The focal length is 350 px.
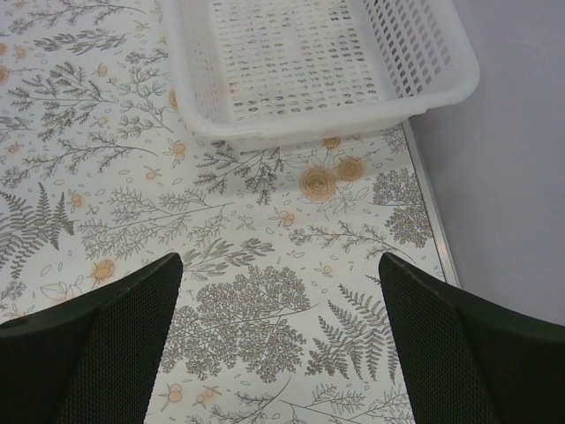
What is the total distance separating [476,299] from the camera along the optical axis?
0.308 ft

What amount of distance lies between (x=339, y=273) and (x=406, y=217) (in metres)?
0.097

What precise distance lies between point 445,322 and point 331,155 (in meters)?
0.314

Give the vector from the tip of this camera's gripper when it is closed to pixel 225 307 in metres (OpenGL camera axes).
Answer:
(-0.054, -0.069, -0.184)

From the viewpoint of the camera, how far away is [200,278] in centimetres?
34.0

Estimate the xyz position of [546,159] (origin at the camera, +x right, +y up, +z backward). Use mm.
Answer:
(208, 45, -271)

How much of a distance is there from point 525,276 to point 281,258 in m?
0.221

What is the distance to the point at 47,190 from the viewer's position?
35.8cm

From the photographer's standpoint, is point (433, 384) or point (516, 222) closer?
point (433, 384)

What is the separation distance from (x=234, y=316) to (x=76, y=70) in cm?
34.0

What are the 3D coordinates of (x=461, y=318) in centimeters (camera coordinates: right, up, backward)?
(4.2, -2.4, -8.1)

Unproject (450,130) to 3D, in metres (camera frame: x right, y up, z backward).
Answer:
(0.183, 0.093, -0.376)

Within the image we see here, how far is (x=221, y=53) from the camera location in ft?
1.376

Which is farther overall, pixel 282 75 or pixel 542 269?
pixel 282 75

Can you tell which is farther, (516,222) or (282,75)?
(282,75)

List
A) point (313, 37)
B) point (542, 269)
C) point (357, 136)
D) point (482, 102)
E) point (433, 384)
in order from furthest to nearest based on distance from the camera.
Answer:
point (313, 37) → point (357, 136) → point (482, 102) → point (542, 269) → point (433, 384)

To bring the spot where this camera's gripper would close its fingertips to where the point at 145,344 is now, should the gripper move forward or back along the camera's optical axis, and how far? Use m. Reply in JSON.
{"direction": "back", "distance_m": 0.039}

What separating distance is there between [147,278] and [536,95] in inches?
12.39

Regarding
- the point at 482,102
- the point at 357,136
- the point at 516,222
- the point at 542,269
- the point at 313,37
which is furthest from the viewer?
the point at 313,37

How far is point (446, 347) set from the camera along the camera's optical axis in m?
0.088

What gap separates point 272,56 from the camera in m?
0.422

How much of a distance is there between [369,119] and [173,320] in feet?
0.840

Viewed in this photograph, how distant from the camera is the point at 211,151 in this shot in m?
0.382

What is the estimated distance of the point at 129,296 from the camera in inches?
3.88

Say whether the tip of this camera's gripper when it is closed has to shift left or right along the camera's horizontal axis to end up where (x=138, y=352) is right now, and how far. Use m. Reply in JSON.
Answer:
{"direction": "left", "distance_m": 0.043}

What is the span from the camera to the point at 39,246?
340mm

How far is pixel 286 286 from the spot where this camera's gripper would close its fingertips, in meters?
0.200
